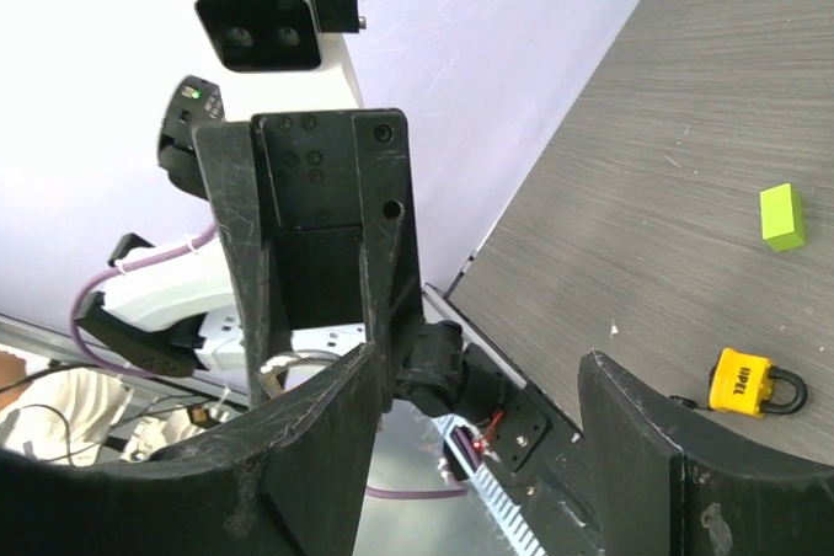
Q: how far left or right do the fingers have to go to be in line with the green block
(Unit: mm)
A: right: 245 millimetres
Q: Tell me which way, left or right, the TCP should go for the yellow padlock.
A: right
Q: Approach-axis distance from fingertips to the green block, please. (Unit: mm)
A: 263 millimetres
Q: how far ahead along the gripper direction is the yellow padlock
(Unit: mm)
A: 127 millimetres
